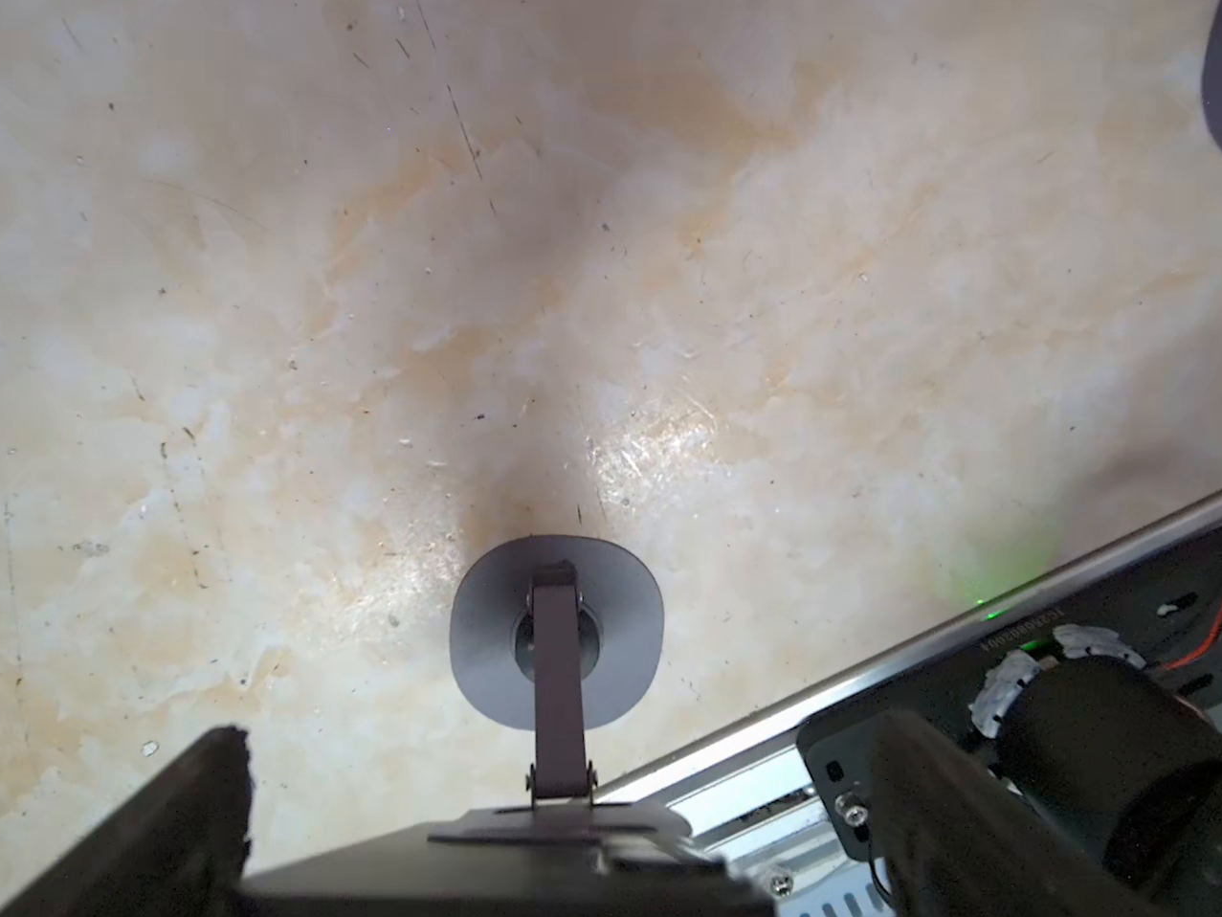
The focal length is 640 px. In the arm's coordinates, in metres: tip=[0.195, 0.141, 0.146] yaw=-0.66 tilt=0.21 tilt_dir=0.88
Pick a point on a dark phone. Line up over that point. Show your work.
Dark phone: pixel (506, 914)
Spot straight below the gripper: (556, 774)
Error right in the picture ≈ -0.006 m
Error up in the picture ≈ 0.003 m
Picture right, in the arm's axes = (cos(yaw), sin(yaw)) = (cos(-0.66), sin(-0.66)) = (0.790, -0.613)
Picture up, in the arm's axes = (-sin(yaw), cos(yaw)) = (0.613, 0.790)
Move = error right * picture right + error up * picture up = -0.006 * (0.790, -0.613) + 0.003 * (0.613, 0.790) = (-0.003, 0.006) m
Target = tip + move = (0.195, 0.141) + (-0.003, 0.006) = (0.192, 0.147) m
Length of the move = sqrt((-0.003)^2 + 0.006^2) = 0.007 m
Lined up already (within 0.02 m)? 0.007 < 0.02, so yes
